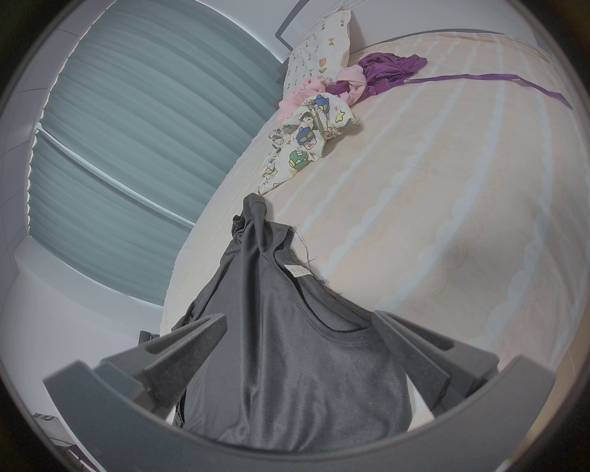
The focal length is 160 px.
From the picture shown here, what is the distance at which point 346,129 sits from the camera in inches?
10.81

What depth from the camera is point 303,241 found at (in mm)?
223

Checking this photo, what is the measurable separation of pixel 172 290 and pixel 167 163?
1.10 m

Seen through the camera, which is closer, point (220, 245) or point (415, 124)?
point (415, 124)

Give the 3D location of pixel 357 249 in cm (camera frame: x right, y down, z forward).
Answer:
(6.7, 1.5, 16.3)

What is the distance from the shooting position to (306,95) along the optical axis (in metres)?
0.27

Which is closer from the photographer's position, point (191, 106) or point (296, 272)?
point (296, 272)

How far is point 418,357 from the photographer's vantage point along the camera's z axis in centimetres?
4.6

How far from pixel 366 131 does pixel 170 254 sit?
6.994ft

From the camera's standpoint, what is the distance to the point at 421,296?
0.336ft

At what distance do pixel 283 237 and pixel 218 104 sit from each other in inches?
60.13

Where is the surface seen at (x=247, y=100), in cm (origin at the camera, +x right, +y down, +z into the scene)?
(-42.1, -120.6, 112.2)

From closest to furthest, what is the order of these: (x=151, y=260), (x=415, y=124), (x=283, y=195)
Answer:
(x=415, y=124), (x=283, y=195), (x=151, y=260)

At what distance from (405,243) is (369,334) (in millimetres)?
88

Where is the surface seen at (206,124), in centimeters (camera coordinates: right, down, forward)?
(-76.6, -96.2, 109.7)

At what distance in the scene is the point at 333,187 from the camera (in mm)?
229

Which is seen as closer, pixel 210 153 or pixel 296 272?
pixel 296 272

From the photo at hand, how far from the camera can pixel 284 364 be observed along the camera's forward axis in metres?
0.15

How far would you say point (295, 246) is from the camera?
231mm

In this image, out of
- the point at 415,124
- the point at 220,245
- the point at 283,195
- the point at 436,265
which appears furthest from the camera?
the point at 220,245

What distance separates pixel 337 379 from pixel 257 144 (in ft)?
3.36

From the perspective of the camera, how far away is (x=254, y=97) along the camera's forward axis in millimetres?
1132

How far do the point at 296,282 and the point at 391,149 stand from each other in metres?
0.22
